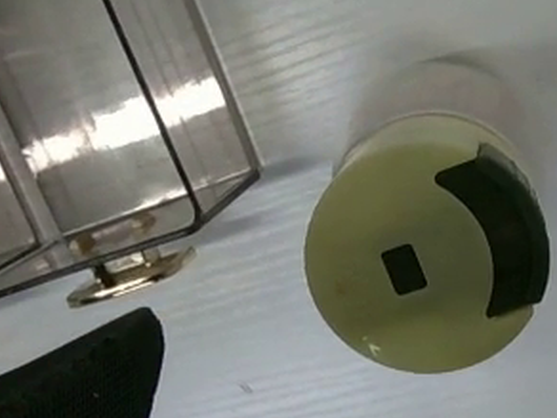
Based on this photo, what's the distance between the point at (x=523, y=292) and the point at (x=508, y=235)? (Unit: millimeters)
approx 12 mm
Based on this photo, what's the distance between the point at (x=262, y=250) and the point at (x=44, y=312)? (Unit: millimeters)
approx 87 mm
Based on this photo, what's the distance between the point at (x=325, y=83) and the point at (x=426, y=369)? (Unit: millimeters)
approx 123 mm
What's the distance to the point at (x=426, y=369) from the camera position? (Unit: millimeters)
Estimated at 145 mm.
